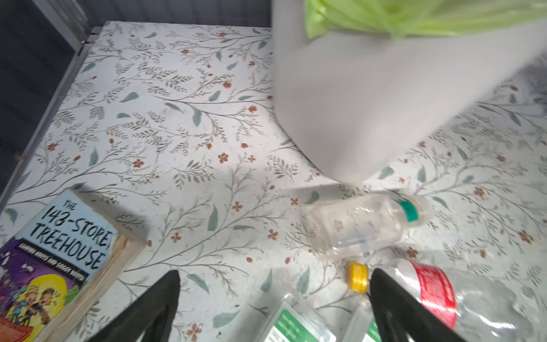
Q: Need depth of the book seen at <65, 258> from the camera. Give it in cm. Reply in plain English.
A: Roughly 21.4 cm from the viewpoint.
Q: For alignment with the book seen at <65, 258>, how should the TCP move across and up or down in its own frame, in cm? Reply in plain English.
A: It's 23.0 cm to the left and 9.0 cm down.
